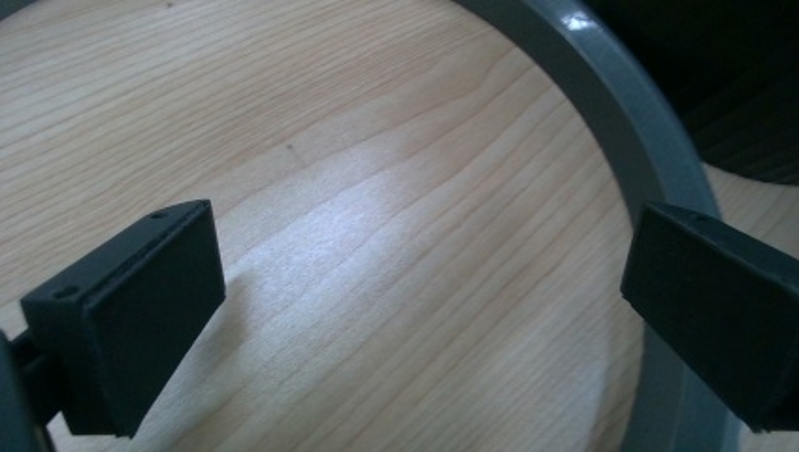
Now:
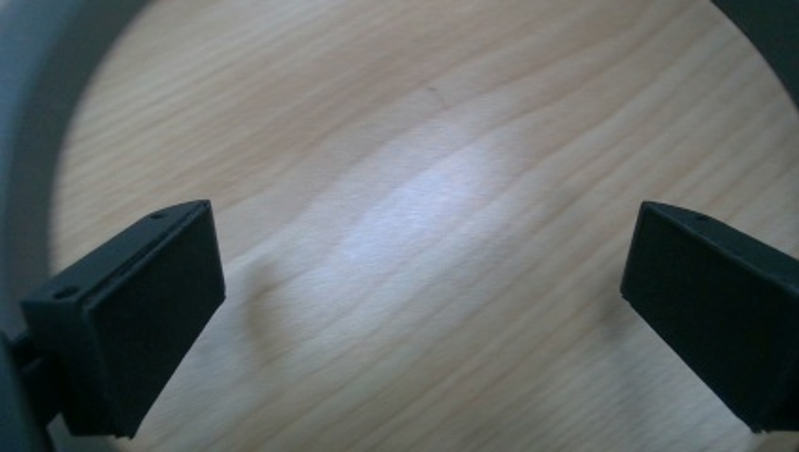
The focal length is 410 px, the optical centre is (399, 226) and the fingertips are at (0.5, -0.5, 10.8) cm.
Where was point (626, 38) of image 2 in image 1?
[473, 99]
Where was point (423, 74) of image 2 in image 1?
[281, 132]
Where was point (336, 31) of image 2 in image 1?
[190, 86]
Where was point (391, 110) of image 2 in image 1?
[246, 169]
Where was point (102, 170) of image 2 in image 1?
out of view
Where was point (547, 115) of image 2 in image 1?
[402, 171]
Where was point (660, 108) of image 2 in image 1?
[502, 163]
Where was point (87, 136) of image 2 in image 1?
out of view
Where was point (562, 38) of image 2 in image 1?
[415, 98]
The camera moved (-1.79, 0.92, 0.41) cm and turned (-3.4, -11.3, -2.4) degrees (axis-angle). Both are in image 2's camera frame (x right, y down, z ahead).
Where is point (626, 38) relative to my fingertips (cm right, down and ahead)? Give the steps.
In image 1: (473, 99)
Lens distortion: small
Without the rotation = (473, 99) rotated by (3.4, 11.3, 2.4) degrees = (570, 68)
Disparity in x = 570 - 626 = -56 px
Pixels from centre = 570 - 399 = 171 px
Depth = (focal length * move right - pixels from centre * move ahead) / disparity = (410 * (-1.79) - 171 * 0.41) / (-56) = (-733.9 - 70.11) / (-56) = -804.01 / (-56) = 14.4 cm
Right of the camera ~ 8.1 cm
Down from the camera ~ -6.7 cm
Offset = (right, down, depth) - fingertips = (8.1, -6.7, 14.4) - (0.5, -0.5, 10.8) = (7.6, -6.2, 3.6) cm
Would closing now pinch that exact spot? no
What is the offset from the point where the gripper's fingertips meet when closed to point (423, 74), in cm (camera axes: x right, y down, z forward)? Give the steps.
In image 1: (281, 132)
Lens distortion: small
Without the rotation = (281, 132) rotated by (3.4, 11.3, 2.4) degrees = (368, 107)
Disparity in x = 368 - 423 = -55 px
Pixels from centre = 368 - 399 = -31 px
Depth = (focal length * move right - pixels from centre * move ahead) / disparity = (410 * (-1.79) - (-31) * 0.41) / (-55) = (-733.9 - (-12.71)) / (-55) = -721.19 / (-55) = 13.1 cm
Right of the camera = (x - centre x) * depth / focal length = (423 - 399) * 13.1 / 410 = 0.8 cm
Down from the camera = (y - centre y) * depth / focal length = (74 - 226) * 13.1 / 410 = -4.9 cm
Offset = (right, down, depth) - fingertips = (0.8, -4.9, 13.1) - (0.5, -0.5, 10.8) = (0.3, -4.4, 2.3) cm
Would closing now pinch that exact spot? no
